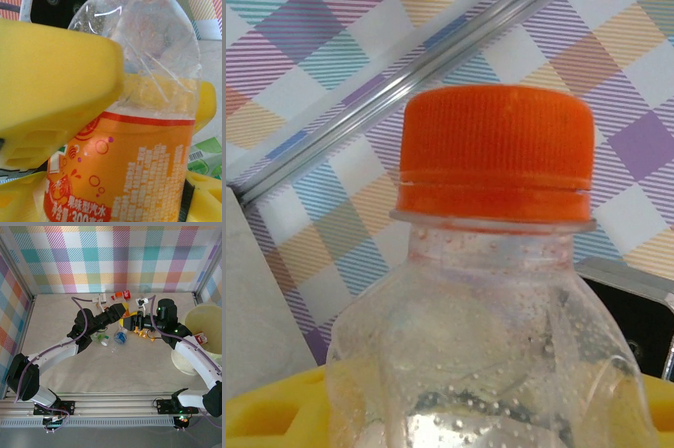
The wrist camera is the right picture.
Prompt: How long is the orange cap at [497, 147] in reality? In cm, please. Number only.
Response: 3.8

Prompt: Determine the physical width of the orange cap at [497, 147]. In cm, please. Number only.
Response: 2.3

